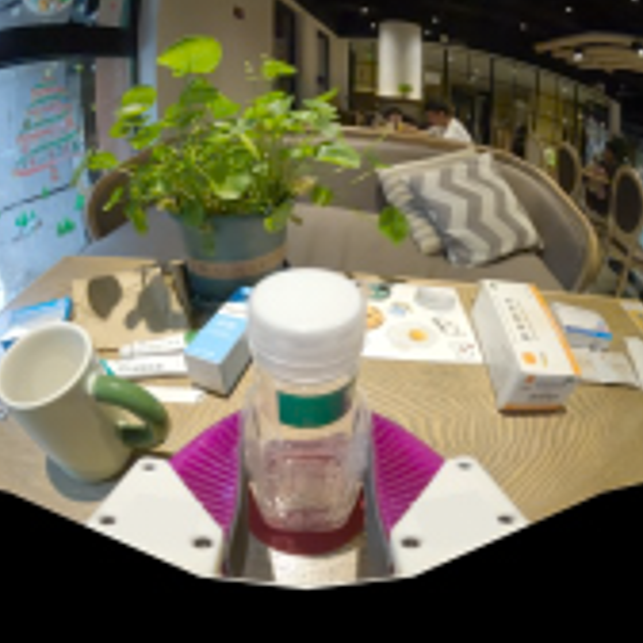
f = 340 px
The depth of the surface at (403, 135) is 118.6 cm.
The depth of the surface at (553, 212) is 94.5 cm.
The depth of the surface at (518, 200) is 106.0 cm.
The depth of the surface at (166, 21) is 103.0 cm.
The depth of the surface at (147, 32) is 98.8 cm.
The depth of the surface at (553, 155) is 246.7 cm.
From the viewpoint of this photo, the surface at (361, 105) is 358.7 cm away.
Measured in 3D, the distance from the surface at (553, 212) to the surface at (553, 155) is 251.1 cm.
